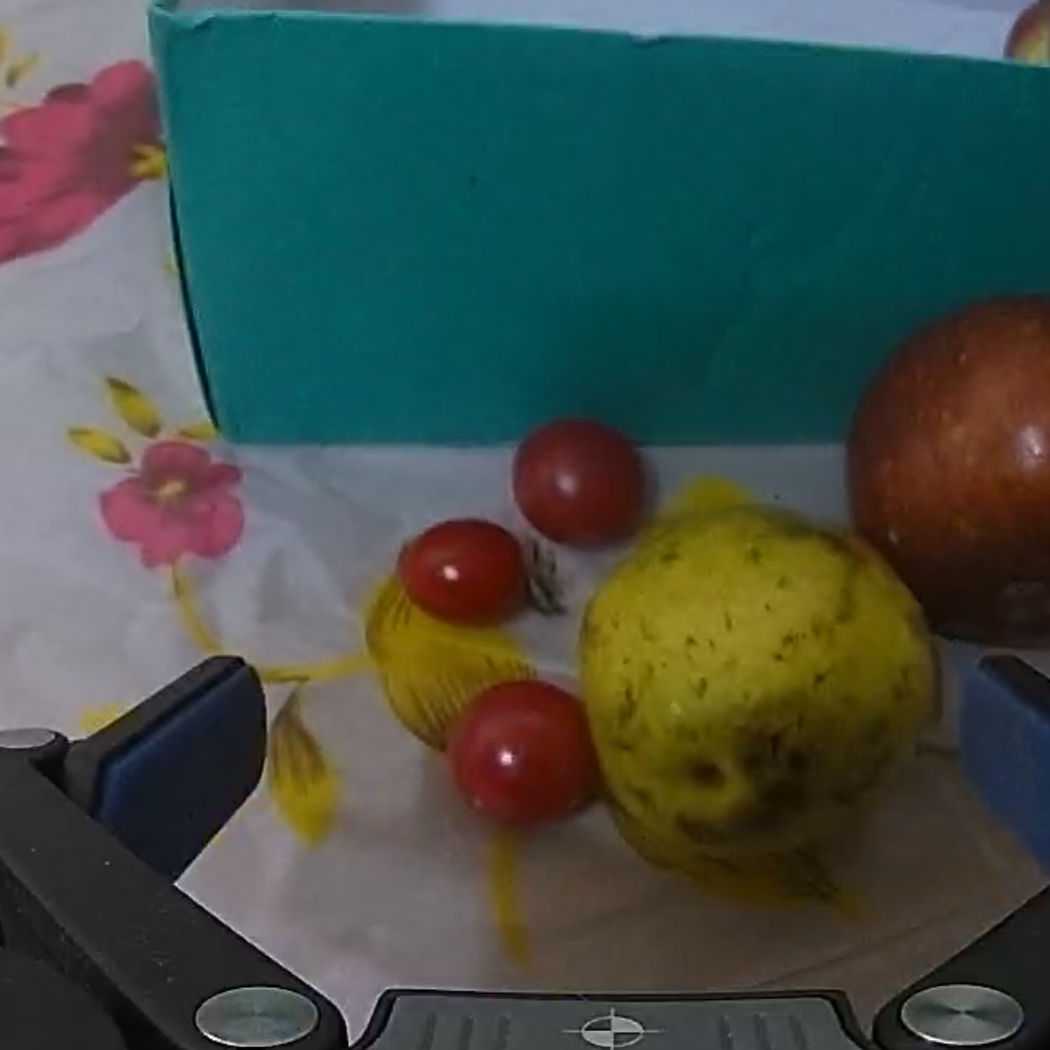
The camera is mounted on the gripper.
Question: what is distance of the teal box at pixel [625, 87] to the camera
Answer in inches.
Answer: about 7.6 inches

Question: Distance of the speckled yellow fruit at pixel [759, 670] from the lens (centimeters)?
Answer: about 17.4 centimeters

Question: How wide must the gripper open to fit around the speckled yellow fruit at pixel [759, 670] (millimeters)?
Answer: about 57 millimeters

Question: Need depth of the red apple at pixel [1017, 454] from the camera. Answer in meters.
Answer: about 0.209 meters

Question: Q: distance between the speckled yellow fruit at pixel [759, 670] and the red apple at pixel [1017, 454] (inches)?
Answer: about 2.7 inches

